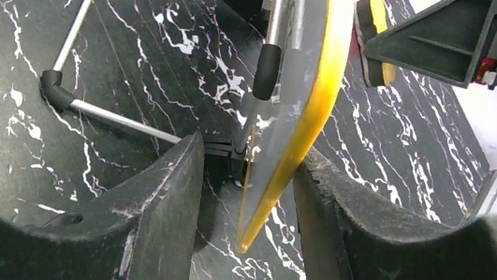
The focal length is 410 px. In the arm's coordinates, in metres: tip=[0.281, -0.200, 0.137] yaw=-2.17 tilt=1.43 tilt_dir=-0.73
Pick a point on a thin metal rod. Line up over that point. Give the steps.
Thin metal rod: pixel (80, 105)
Going straight down, the gripper lands at: (100, 211)
Gap right in the image ~ -0.026 m
Gap up in the image ~ 0.059 m
Image right, in the arm's axes = (cos(yaw), sin(yaw)) = (cos(-2.17), sin(-2.17)) = (-0.564, -0.826)
Image up, in the arm's axes = (-sin(yaw), cos(yaw)) = (0.826, -0.564)
Move = gap right * image right + gap up * image up = -0.026 * (-0.564, -0.826) + 0.059 * (0.826, -0.564) = (0.063, -0.012) m
Goal = tip + move = (0.281, -0.200) + (0.063, -0.012) = (0.344, -0.212) m
Distance to move = sqrt(0.063**2 + (-0.012)**2) = 0.064 m
Lined up before moving (within 0.02 m)? 0.064 >= 0.02, so no
